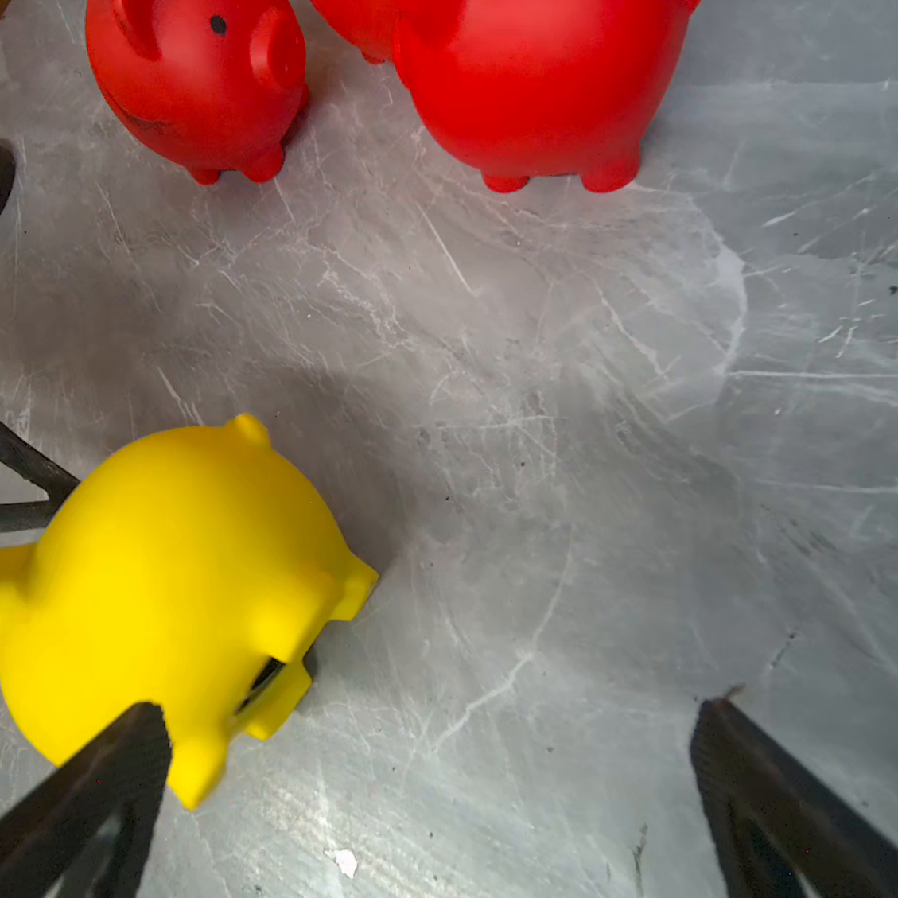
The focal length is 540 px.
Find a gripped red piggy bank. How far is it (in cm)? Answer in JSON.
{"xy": [194, 37], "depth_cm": 25.7}
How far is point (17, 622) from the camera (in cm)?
16.4
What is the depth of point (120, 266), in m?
0.362
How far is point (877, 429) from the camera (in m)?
0.183
